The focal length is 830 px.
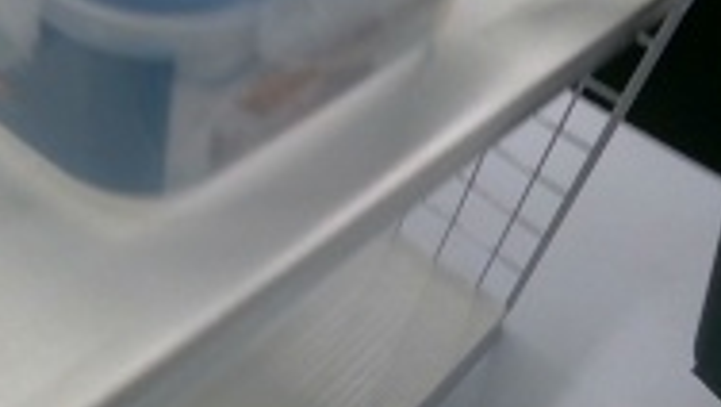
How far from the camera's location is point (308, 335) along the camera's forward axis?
0.372 metres

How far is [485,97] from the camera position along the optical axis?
21.6cm

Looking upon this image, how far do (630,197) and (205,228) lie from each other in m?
0.410

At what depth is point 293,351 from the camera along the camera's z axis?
363 millimetres

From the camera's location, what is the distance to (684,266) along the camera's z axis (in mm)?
492

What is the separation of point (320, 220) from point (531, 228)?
0.323m

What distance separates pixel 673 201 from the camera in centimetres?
53.5

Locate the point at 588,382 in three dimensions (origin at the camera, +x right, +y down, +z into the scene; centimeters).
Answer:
(10.8, 8.6, 41.5)

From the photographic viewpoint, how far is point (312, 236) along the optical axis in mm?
172

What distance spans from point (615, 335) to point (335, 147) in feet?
0.959

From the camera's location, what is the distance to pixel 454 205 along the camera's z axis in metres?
0.471

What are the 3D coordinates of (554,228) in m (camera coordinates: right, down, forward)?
(0.086, 0.012, 0.389)

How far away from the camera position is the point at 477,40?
236mm

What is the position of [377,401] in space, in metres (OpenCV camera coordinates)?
(0.006, 0.084, 0.355)

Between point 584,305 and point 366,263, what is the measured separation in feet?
0.400

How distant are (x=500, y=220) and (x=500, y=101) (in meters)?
0.268

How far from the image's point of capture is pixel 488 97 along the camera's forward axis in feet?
0.709
